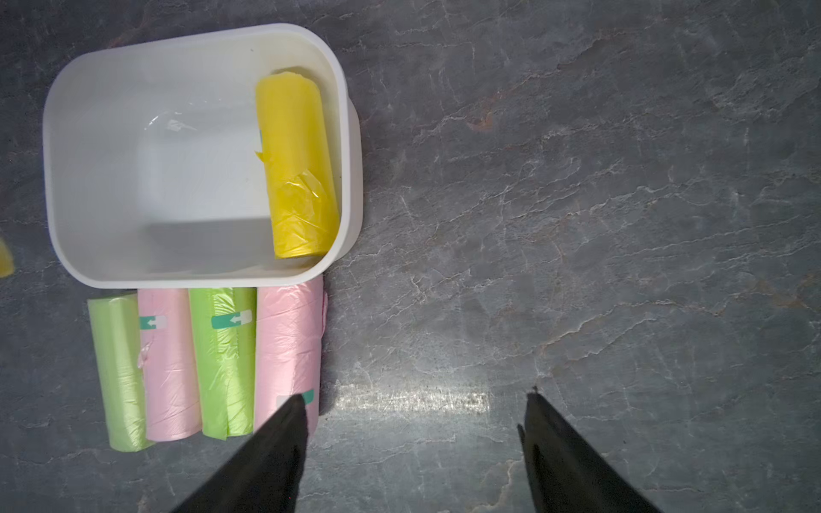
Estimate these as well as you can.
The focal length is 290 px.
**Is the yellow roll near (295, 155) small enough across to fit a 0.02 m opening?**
no

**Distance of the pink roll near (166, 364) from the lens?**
approx. 0.237 m

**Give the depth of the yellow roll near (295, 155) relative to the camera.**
approx. 0.211 m

